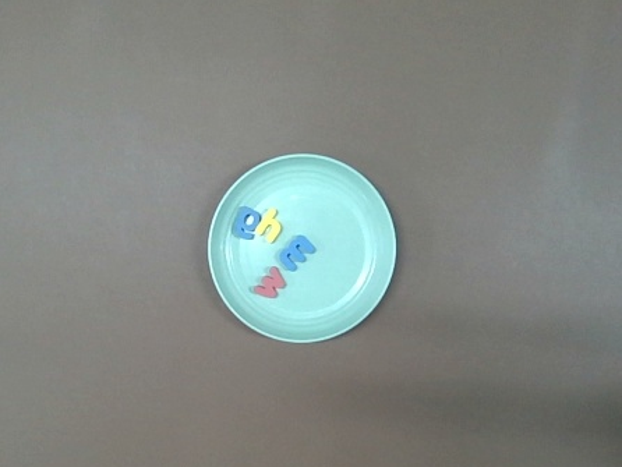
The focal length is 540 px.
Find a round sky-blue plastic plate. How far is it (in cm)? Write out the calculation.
Location: (334, 215)
Opposite edges: (208, 248), (395, 248)
Span in pixels = 395 − 208 = 187 px
True span ≈ 19.9 cm
Depth = focal length × true span ÷ span in pixels = 540 × 19.9 ÷ 187 = 57.5 cm
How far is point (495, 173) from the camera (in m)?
0.58
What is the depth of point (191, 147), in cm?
59.0
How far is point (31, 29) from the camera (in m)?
0.58
